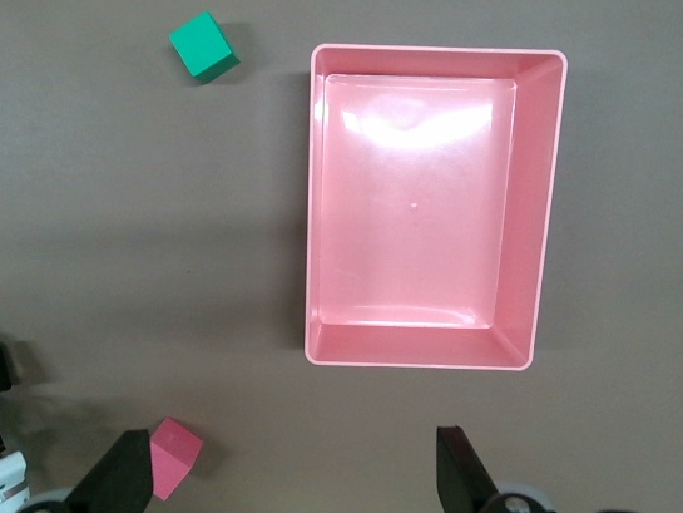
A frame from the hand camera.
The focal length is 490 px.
The distance between the lens and point <613, 269> is 23.5 inches.
The distance between the lens and point <206, 164> is 22.3 inches.
The distance between the lens and point <494, 90> is 21.8 inches.
The distance between the lens and point <104, 340> is 24.0 inches.
The distance between the lens and point <597, 142> is 22.3 inches.
The distance between the lens and point <605, 317> is 24.0 inches.
In camera coordinates, point <465, 4> has a depth of 21.1 inches.
